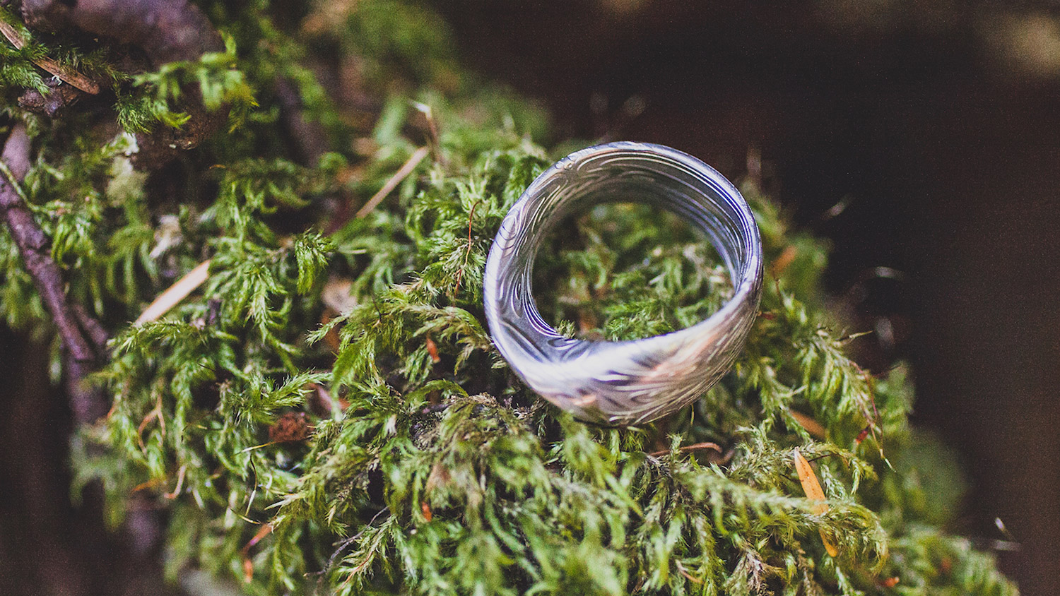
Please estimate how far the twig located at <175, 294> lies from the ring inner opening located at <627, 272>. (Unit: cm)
roughly 3.8 centimetres
